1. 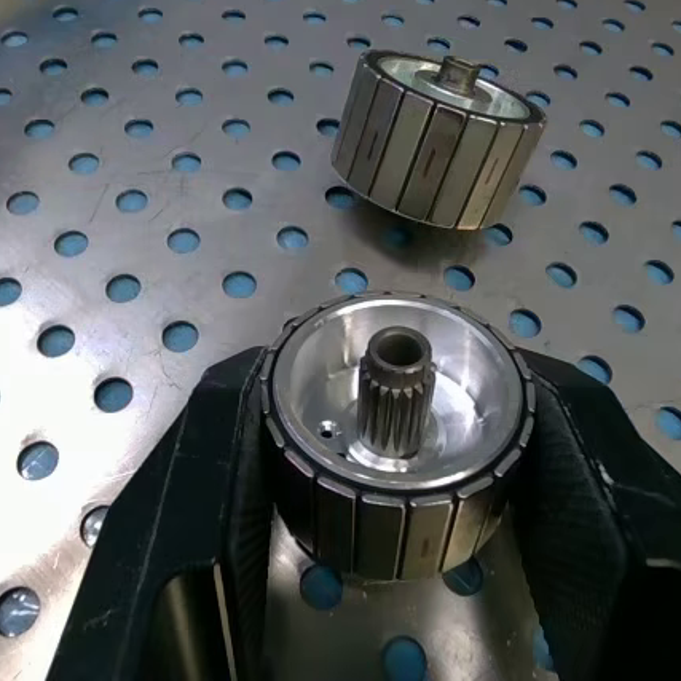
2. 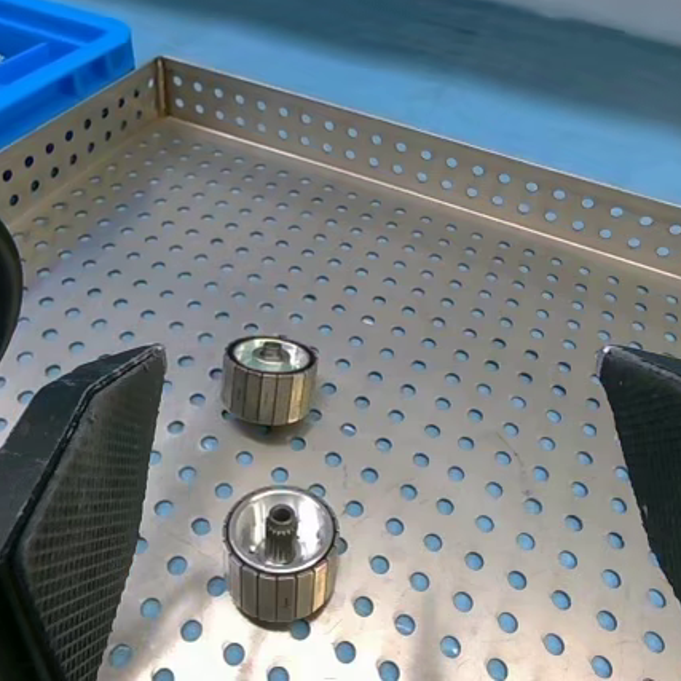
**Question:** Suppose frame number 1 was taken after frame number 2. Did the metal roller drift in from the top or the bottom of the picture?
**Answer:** The bottom.

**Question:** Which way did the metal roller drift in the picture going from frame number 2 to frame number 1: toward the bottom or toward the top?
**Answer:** Toward the top.

